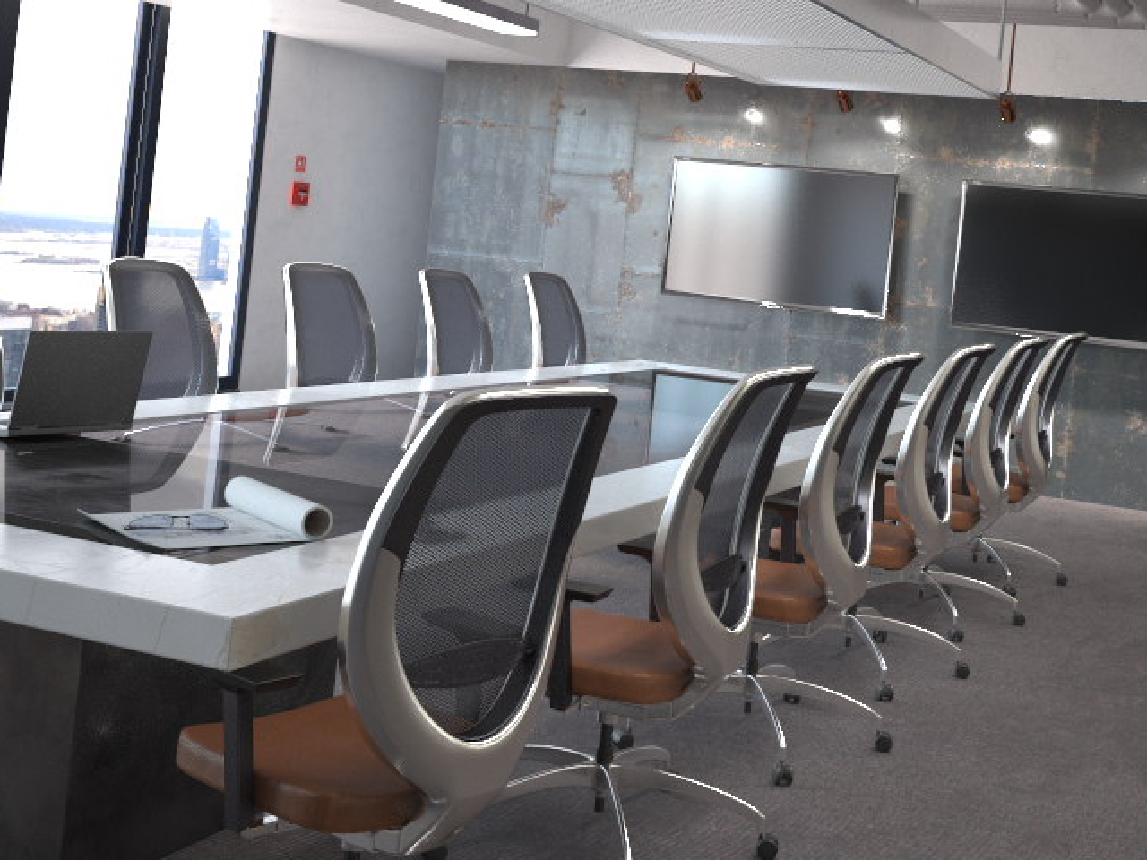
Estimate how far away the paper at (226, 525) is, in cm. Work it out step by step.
Opposite edges: (94, 521), (323, 505)
True size: about 46.6 cm
Size in the image = sqrt((323 - 94)^2 + (521 - 505)^2) = 230 px
Focal length: about 1590 px
Depth = focal length * true size / size in the image = 1590 * 46.6 / 230 = 322.1 cm
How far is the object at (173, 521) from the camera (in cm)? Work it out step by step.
Opposite edges: (124, 525), (229, 524)
True size: about 20.6 cm
Size in the image = sqrt((229 - 124)^2 + (525 - 524)^2) = 105 px
Depth = focal length * true size / size in the image = 1590 * 20.6 / 105 = 311.9 cm
